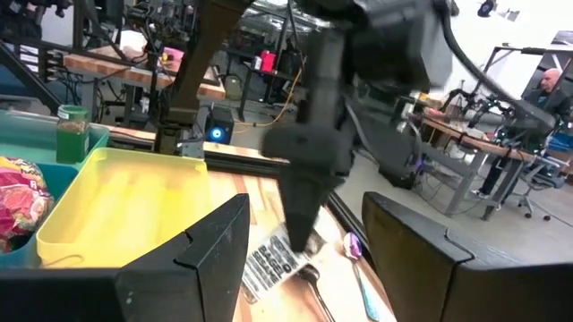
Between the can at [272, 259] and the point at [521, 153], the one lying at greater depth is the point at [521, 153].
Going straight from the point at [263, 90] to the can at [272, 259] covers 451.9 centimeters.
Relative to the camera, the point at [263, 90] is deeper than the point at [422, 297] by 454.5 centimeters.
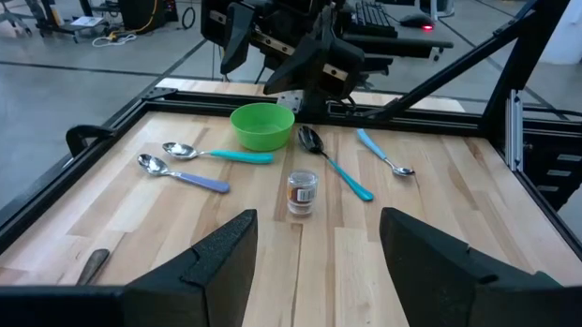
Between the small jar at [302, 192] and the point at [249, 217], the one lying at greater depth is the small jar at [302, 192].
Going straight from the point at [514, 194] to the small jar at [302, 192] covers 35.4 centimeters.
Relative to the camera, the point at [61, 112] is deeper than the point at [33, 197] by 207.0 centimeters.
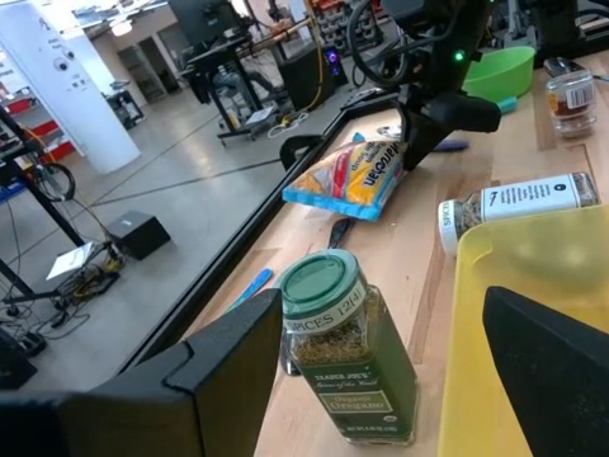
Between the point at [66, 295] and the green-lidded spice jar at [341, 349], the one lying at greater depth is the point at [66, 295].
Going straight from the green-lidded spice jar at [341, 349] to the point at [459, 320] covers 5.8 centimeters.
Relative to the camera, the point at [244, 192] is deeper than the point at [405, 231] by 306.7 centimeters.
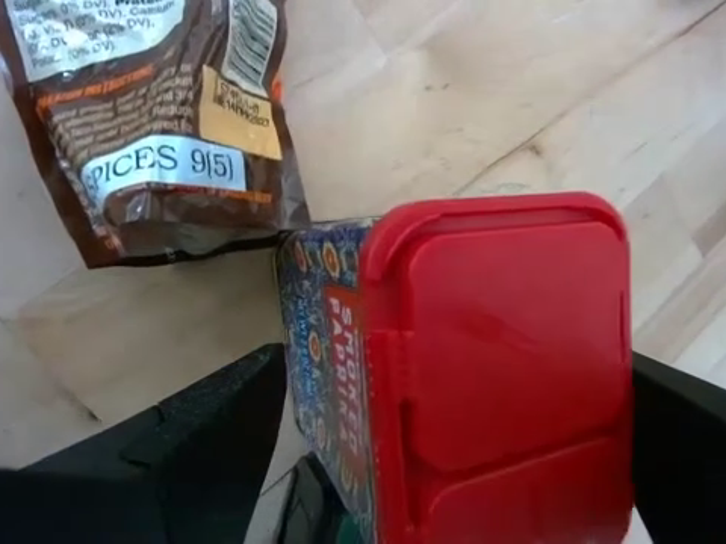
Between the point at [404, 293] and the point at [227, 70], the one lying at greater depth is the point at [227, 70].
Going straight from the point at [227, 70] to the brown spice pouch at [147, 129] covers 2.3 centimeters.
